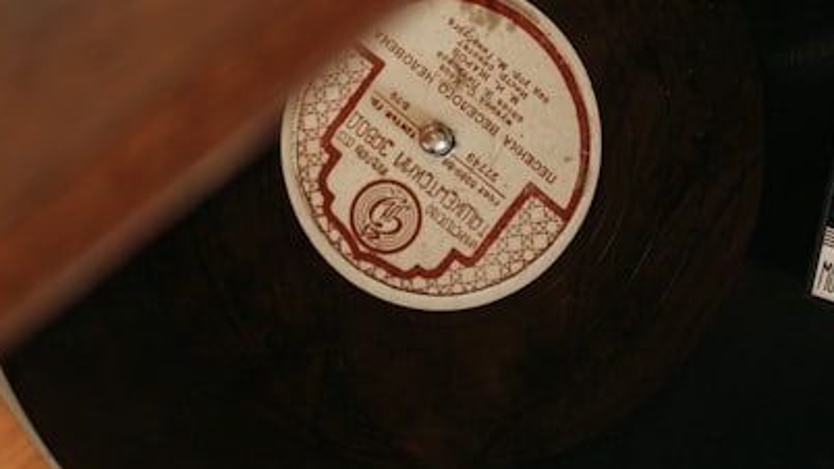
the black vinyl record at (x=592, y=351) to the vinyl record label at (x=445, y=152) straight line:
7.6 cm
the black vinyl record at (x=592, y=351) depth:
72.0 cm
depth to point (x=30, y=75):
42.7 cm
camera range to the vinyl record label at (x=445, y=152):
73.8 cm
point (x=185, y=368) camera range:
73.5 cm
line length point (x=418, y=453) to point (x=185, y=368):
7.5 cm
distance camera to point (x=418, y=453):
72.2 cm
